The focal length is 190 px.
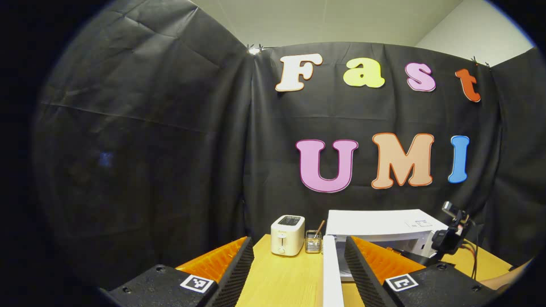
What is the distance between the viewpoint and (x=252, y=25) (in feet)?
5.691

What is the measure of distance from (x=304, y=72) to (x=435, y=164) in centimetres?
93.3

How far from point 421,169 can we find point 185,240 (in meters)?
1.129

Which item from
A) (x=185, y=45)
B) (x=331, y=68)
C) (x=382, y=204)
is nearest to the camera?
(x=185, y=45)

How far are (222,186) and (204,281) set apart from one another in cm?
84.3

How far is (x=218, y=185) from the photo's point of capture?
850 mm

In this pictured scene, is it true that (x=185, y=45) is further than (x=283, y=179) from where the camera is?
No

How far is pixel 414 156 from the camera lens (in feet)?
2.268

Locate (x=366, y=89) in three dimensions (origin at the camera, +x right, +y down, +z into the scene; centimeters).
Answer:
(48.4, -39.6, 82.0)

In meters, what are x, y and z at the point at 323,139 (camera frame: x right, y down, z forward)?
(0.254, -0.083, 0.897)

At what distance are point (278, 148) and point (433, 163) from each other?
844 mm

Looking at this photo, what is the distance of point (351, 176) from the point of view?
82.5 cm

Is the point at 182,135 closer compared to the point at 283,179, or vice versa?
the point at 182,135

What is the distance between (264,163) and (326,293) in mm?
846

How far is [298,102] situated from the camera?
0.966 metres

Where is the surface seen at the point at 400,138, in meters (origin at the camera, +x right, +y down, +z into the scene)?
(0.619, -0.088, 0.730)

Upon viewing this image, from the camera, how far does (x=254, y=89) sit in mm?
1074

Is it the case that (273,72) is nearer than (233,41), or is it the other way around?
(233,41)

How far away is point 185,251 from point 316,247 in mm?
573

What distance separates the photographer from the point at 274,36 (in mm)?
1722

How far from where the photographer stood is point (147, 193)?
0.463 metres

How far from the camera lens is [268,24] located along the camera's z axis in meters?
1.707

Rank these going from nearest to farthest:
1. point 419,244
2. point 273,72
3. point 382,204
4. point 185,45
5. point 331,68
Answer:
point 419,244, point 185,45, point 382,204, point 331,68, point 273,72
